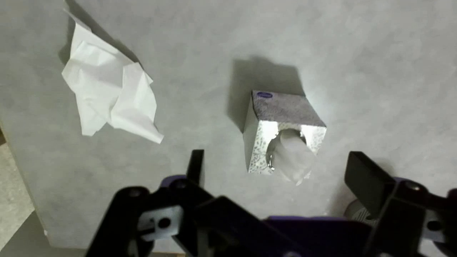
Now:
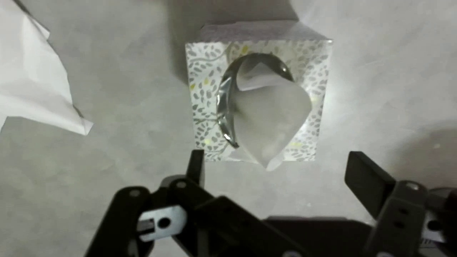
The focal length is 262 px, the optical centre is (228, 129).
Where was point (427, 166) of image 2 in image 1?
hidden
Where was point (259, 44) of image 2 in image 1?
[294, 125]
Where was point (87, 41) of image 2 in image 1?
[176, 89]
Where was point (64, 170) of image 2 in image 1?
[132, 163]
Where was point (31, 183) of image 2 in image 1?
[103, 170]
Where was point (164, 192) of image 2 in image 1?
on the gripper
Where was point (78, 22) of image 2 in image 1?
[174, 77]
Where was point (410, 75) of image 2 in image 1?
[361, 131]
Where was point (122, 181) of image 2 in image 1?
[171, 174]
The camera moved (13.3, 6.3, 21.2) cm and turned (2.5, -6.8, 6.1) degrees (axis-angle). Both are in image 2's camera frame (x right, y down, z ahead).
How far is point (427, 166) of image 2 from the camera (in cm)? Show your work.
In image 1: hidden, so can't triangulate
Depth: about 40.1 cm
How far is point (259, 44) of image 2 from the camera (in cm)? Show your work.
In image 1: (294, 125)
Lens distortion: small
Corrected for the turn = (294, 125) rotated by (-2.5, 6.8, -6.1) degrees = (328, 128)
Parallax in y = 128 - 44 = 84 px
Pixels from centre = 128 - 129 = -1 px
Depth = (focal length * move down - pixels from centre * move ahead) / parallax = (262 * 6.3 - (-1) * 21.2) / 84 = (1650.6 - (-21.2)) / 84 = 1671.8 / 84 = 19.9 cm
